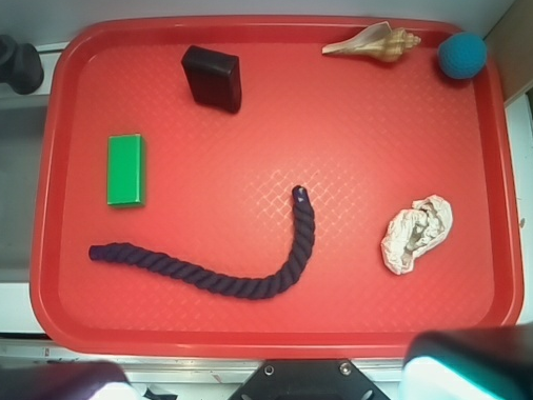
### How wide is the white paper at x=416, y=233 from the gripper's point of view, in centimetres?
about 3.9 cm

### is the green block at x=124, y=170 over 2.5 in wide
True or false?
false

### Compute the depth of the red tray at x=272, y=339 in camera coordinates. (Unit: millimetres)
about 273 mm

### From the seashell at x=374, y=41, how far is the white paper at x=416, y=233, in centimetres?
about 17.6 cm

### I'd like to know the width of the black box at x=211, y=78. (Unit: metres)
about 0.045 m

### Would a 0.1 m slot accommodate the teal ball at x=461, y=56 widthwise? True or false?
true

